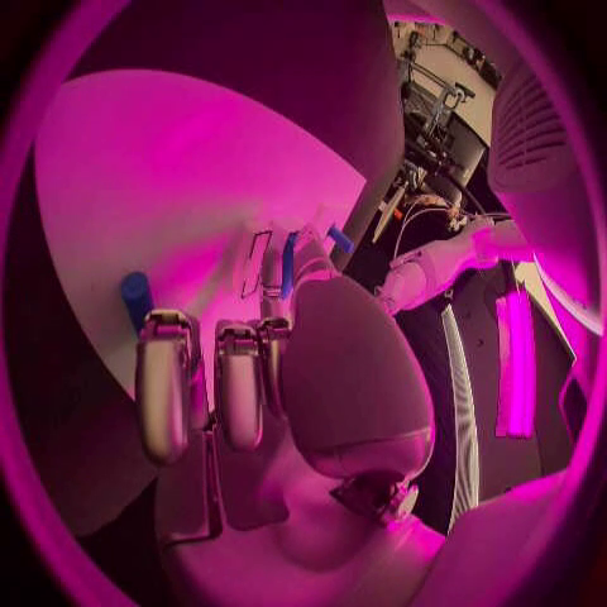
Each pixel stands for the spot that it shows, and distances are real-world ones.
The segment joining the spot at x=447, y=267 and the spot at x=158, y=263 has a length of 55 cm.
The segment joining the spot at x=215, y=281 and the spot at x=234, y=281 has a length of 2 cm.
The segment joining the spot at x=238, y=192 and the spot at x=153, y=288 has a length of 7 cm.
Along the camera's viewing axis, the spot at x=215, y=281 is 12 cm out.
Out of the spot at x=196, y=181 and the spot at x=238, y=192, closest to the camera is the spot at x=196, y=181.
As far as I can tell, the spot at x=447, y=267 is 35 cm from the camera.
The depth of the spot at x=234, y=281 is 14 cm.
